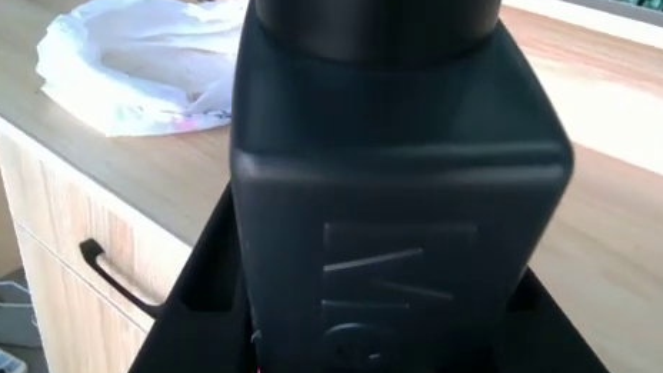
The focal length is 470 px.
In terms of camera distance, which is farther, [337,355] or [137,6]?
[137,6]

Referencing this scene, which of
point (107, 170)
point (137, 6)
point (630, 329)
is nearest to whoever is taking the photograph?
point (630, 329)

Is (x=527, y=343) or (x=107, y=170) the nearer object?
(x=527, y=343)

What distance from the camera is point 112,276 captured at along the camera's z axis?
0.434m

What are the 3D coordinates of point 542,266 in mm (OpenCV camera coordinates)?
(174, 67, 399)

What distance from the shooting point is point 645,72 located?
0.561 meters

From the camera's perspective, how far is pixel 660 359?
0.338m

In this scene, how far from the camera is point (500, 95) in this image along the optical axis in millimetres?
55

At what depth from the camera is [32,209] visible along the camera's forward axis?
0.480 metres

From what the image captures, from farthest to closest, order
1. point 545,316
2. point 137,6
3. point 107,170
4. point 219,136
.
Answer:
point 137,6 → point 219,136 → point 107,170 → point 545,316

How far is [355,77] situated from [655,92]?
0.638 meters

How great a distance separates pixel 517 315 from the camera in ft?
0.265

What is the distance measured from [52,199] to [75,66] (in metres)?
0.130

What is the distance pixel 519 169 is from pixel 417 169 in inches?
0.41

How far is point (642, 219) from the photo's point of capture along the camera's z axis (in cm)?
49.6

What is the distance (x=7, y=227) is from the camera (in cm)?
129.3

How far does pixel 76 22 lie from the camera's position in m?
0.514

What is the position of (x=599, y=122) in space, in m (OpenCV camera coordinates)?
(0.336, -0.081, 0.609)

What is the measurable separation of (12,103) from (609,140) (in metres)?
0.696

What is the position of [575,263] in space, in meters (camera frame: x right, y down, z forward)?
(0.206, 0.066, 0.410)

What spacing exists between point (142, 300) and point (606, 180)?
51.6 cm

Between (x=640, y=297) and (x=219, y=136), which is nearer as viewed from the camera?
(x=640, y=297)

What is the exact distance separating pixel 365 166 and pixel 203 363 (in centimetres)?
4.1
